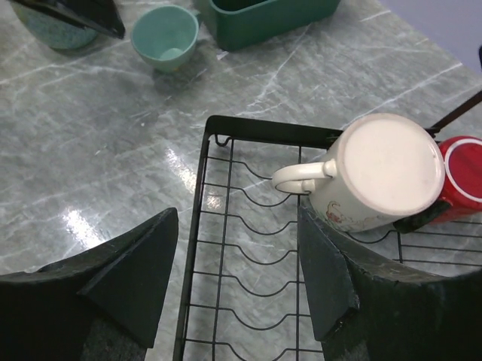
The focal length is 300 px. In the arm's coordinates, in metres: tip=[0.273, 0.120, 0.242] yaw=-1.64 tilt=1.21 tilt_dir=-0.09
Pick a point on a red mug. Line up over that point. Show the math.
Red mug: pixel (463, 177)
Spot straight below the gripper: (235, 255)
Error right in the picture ≈ 0.228 m
Error up in the picture ≈ 0.068 m
Picture right, in the arm's axes = (cos(yaw), sin(yaw)) = (cos(-1.64), sin(-1.64)) = (-0.069, -0.998)
Picture up, in the arm's axes = (-sin(yaw), cos(yaw)) = (0.998, -0.069)
Move = error right × picture right + error up × picture up = 0.228 × (-0.069, -0.998) + 0.068 × (0.998, -0.069) = (0.052, -0.232) m
Goal = tip + move = (0.273, 0.120) + (0.052, -0.232) = (0.325, -0.112) m
Distance to move = √(0.052² + (-0.232)²) = 0.238 m
Lined up to begin with (within 0.02 m)? 0.238 ≥ 0.02, so no
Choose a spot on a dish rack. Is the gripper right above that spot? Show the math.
Dish rack: pixel (204, 225)
Spot straight below the gripper: (235, 255)
Error right in the picture ≈ -0.041 m
Error up in the picture ≈ 0.036 m
Picture right, in the arm's axes = (cos(yaw), sin(yaw)) = (cos(-1.64), sin(-1.64)) = (-0.069, -0.998)
Picture up, in the arm's axes = (-sin(yaw), cos(yaw)) = (0.998, -0.069)
Move = error right × picture right + error up × picture up = -0.041 × (-0.069, -0.998) + 0.036 × (0.998, -0.069) = (0.039, 0.038) m
Goal = tip + move = (0.273, 0.120) + (0.039, 0.038) = (0.312, 0.158) m
Distance to move = √(0.039² + 0.038²) = 0.054 m
Lined up (within 0.02 m)? 0.054 ≥ 0.02, so no
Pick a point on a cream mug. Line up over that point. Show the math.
Cream mug: pixel (384, 173)
Spot straight below the gripper: (235, 255)
Error right in the picture ≈ 0.133 m
Error up in the picture ≈ 0.061 m
Picture right, in the arm's axes = (cos(yaw), sin(yaw)) = (cos(-1.64), sin(-1.64)) = (-0.069, -0.998)
Picture up, in the arm's axes = (-sin(yaw), cos(yaw)) = (0.998, -0.069)
Move = error right × picture right + error up × picture up = 0.133 × (-0.069, -0.998) + 0.061 × (0.998, -0.069) = (0.052, -0.137) m
Goal = tip + move = (0.273, 0.120) + (0.052, -0.137) = (0.325, -0.017) m
Distance to move = √(0.052² + (-0.137)²) = 0.147 m
Lined up to begin with (within 0.02 m)? 0.147 ≥ 0.02, so no
